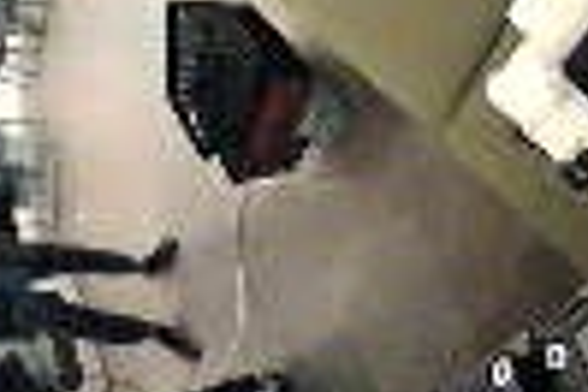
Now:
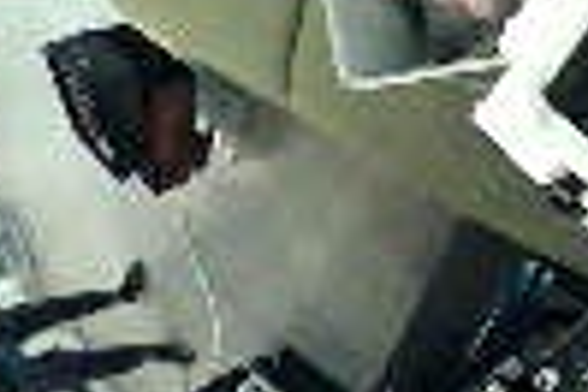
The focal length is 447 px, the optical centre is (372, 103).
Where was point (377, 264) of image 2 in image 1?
[439, 317]
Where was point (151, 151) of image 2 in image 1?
[246, 140]
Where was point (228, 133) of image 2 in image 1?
[325, 143]
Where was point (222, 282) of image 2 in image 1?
[263, 286]
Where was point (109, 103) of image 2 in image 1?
[225, 81]
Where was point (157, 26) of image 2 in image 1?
[297, 20]
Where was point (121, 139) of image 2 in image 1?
[222, 119]
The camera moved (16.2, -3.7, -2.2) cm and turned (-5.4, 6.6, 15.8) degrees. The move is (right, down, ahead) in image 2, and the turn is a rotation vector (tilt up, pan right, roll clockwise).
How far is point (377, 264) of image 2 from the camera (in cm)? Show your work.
Same point in image 1: (439, 317)
Lens distortion: too large to triangulate
Estimated depth: about 117.8 cm
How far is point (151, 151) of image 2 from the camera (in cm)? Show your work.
Same point in image 1: (246, 140)
Lens distortion: too large to triangulate
Estimated depth: about 110.8 cm
